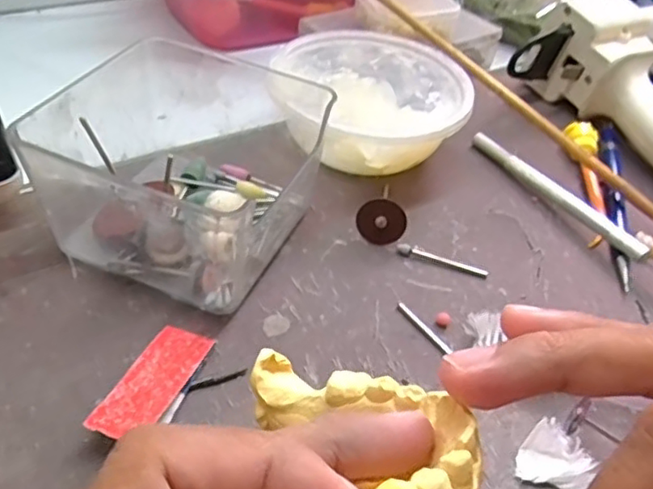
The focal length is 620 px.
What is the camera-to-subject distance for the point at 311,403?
165 millimetres

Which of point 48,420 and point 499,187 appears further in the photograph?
point 499,187

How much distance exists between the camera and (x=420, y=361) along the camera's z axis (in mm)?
244

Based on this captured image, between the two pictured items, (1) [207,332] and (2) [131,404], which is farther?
(1) [207,332]

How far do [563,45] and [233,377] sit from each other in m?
0.29

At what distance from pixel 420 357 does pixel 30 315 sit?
15.3 centimetres

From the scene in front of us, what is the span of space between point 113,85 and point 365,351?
0.515 ft

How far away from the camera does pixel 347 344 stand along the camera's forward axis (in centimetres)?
24.7

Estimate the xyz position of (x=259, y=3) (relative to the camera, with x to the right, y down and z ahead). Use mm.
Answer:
(-44, -158, 409)

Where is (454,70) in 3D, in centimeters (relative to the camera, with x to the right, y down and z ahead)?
(6.9, -9.4, 33.6)

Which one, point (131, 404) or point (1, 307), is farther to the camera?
point (1, 307)

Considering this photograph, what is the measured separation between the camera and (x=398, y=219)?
0.28m

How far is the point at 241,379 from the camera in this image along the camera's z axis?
0.754 ft

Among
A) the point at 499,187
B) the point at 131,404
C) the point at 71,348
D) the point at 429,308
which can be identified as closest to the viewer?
the point at 131,404

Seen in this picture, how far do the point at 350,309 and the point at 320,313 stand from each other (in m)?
0.01

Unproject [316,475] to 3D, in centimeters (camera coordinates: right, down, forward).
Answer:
(-0.2, 4.3, 11.5)

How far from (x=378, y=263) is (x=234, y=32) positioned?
22.1 centimetres

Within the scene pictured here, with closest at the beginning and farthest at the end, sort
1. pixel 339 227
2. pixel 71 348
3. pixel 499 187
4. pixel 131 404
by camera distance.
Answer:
pixel 131 404, pixel 71 348, pixel 339 227, pixel 499 187

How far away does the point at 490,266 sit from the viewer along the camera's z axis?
287 millimetres

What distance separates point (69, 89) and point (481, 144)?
218 mm

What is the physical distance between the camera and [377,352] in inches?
9.67

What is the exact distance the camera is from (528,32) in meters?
0.45

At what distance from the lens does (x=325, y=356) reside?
241 mm
